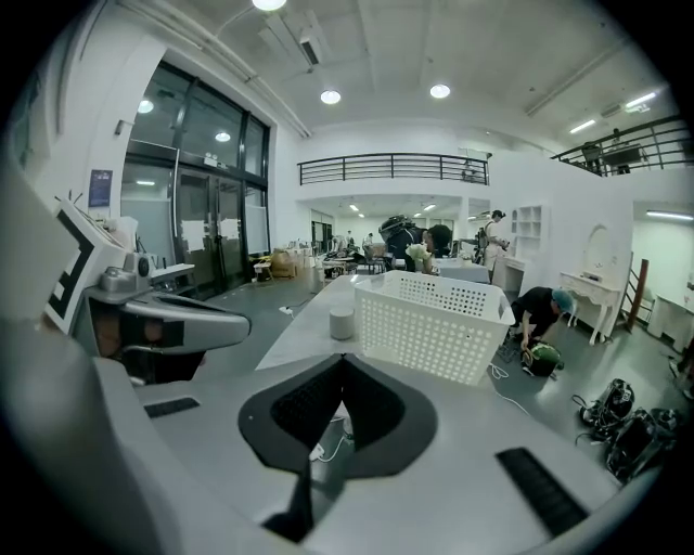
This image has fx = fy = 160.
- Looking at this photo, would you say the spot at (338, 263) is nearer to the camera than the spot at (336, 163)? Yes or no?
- Yes.
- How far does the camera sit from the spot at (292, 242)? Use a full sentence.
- The range from the camera to the spot at (292, 242) is 4.55 m.
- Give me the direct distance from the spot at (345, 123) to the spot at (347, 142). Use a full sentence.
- The straight-line distance between the spot at (345, 123) and the spot at (347, 142) is 0.80 m.
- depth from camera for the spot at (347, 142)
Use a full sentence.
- Seen from the camera, the spot at (347, 142) lies at a depth of 4.44 m.
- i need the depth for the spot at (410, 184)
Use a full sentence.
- From the viewpoint of this photo, the spot at (410, 184) is 4.25 m away.
